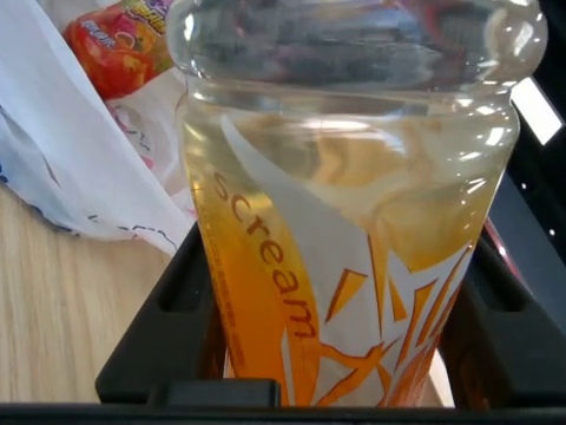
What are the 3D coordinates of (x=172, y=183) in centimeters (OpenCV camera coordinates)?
(-9.3, -2.5, 33.2)

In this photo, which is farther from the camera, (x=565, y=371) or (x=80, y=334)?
(x=80, y=334)

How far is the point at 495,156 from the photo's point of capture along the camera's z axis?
2.70 inches

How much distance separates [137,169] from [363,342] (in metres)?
0.18

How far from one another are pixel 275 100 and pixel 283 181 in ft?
0.05

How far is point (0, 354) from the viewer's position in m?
0.17

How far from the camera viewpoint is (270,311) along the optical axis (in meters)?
0.07

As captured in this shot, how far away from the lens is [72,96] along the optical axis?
7.87 inches

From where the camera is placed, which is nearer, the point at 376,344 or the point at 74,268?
the point at 376,344

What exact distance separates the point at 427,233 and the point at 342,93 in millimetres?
28

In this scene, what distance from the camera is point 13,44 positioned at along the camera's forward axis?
0.605ft

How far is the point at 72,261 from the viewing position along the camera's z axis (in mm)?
223

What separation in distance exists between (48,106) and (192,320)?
0.17 m

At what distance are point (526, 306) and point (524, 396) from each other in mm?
23

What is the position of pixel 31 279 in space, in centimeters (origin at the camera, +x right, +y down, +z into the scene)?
(-12.3, 3.2, 19.4)

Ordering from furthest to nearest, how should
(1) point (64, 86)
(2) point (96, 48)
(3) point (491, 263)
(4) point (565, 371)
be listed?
(2) point (96, 48) → (1) point (64, 86) → (3) point (491, 263) → (4) point (565, 371)

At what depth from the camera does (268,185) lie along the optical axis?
0.06 metres

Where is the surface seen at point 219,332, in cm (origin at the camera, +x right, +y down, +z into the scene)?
(-1.4, 2.6, 8.5)

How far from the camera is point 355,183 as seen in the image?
6.4 centimetres

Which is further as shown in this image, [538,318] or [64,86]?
[64,86]

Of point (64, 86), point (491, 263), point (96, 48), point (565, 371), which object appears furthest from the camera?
point (96, 48)

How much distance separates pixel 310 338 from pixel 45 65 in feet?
0.64

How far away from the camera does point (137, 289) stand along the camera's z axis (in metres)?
0.27
